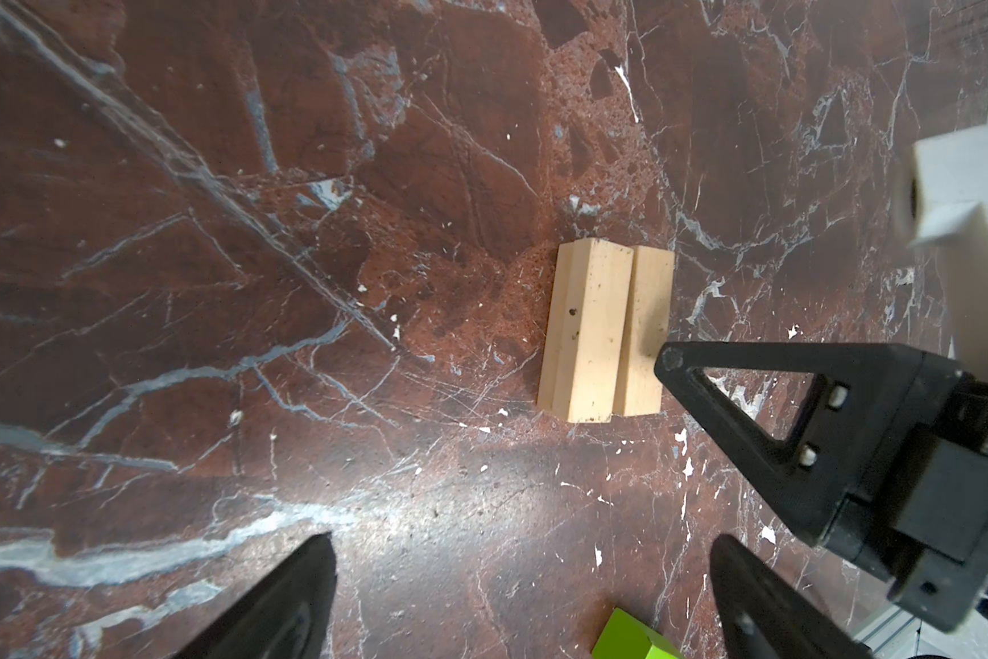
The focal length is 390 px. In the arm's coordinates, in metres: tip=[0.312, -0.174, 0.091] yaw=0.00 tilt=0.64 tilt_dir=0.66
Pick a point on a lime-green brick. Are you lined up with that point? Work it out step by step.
Lime-green brick: at (636, 655)
Going straight down, the gripper lands at: (424, 451)
Error right in the picture ~ 0.109 m
Error up in the picture ~ -0.123 m
Picture right, in the arm's axes = (cos(yaw), sin(yaw)) = (cos(0.00), sin(0.00)) = (1.000, 0.000)
Picture up, in the arm's axes = (-sin(yaw), cos(yaw)) = (0.000, 1.000)
Move = error right * picture right + error up * picture up = 0.109 * (1.000, 0.000) + (-0.123) * (0.000, 1.000) = (0.109, -0.123) m
Target = tip + move = (0.312, -0.174) + (0.109, -0.123) = (0.421, -0.297) m
Length of the move = sqrt(0.109**2 + (-0.123)**2) = 0.164 m
Lined up (within 0.02 m)? 0.164 >= 0.02, so no
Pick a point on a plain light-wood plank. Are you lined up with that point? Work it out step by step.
Plain light-wood plank: at (651, 271)
Going straight down, the gripper lands at: (424, 451)
Error right in the picture ~ 0.100 m
Error up in the picture ~ 0.073 m
Picture right, in the arm's axes = (cos(yaw), sin(yaw)) = (cos(0.00), sin(0.00)) = (1.000, 0.000)
Picture up, in the arm's axes = (-sin(yaw), cos(yaw)) = (0.000, 1.000)
Move = error right * picture right + error up * picture up = 0.100 * (1.000, 0.000) + 0.073 * (0.000, 1.000) = (0.100, 0.073) m
Target = tip + move = (0.312, -0.174) + (0.100, 0.073) = (0.412, -0.101) m
Length of the move = sqrt(0.100**2 + 0.073**2) = 0.124 m
Lined up (within 0.02 m)? 0.124 >= 0.02, so no
